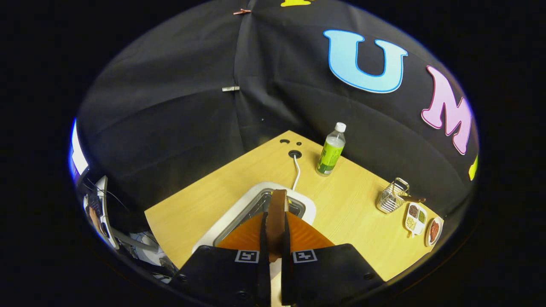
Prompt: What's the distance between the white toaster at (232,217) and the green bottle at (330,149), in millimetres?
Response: Approximately 350 mm.

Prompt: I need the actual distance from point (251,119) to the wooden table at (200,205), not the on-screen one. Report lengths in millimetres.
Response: roughly 654 mm

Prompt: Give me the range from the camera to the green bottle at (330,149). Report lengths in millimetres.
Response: The camera is 409 mm from the green bottle at (330,149).

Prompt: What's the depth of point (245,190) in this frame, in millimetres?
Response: Approximately 406 mm.

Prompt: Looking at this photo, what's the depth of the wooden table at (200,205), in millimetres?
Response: I'd estimate 341 mm.

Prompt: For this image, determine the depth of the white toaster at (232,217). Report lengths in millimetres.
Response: It's 184 mm away.

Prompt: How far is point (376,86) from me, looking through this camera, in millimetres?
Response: It's about 343 mm away.

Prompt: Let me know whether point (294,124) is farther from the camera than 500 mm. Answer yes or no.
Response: Yes

